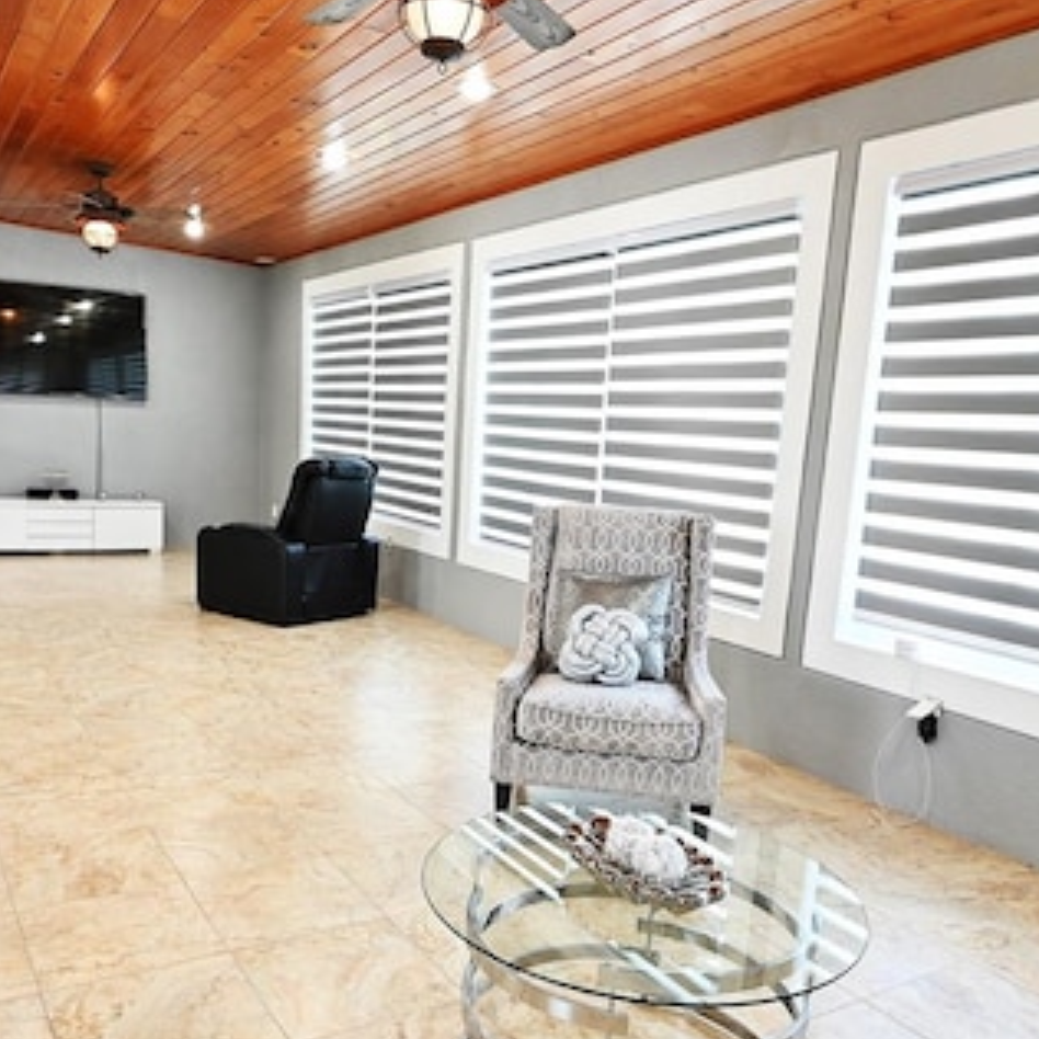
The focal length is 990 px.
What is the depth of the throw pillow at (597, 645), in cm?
338.5
